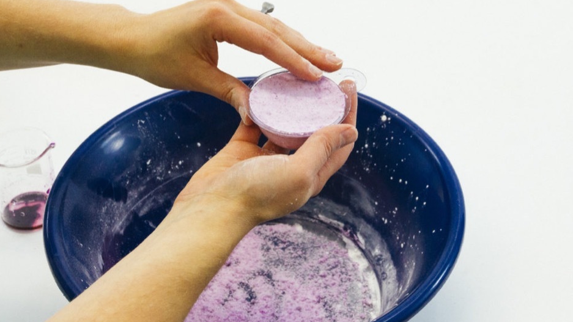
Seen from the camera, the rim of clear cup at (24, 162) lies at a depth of 735 mm.
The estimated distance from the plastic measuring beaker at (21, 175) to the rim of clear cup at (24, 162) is 30 mm.
